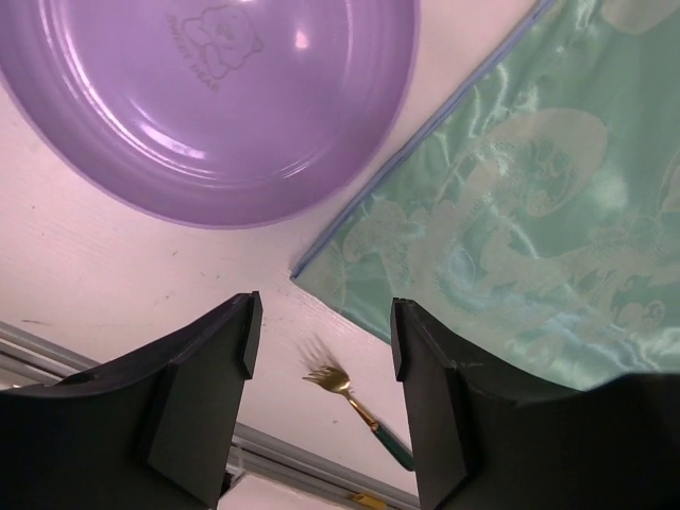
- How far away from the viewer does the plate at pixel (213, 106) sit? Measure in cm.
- 22.6 cm
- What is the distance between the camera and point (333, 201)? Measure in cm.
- 27.0 cm
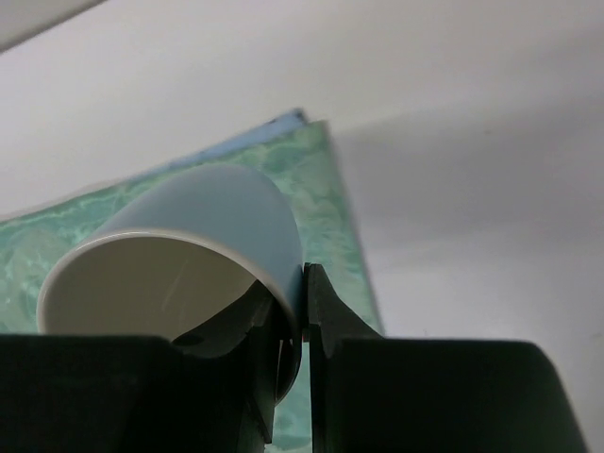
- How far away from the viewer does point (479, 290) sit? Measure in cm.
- 28.7 cm
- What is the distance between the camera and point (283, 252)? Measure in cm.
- 13.2 cm
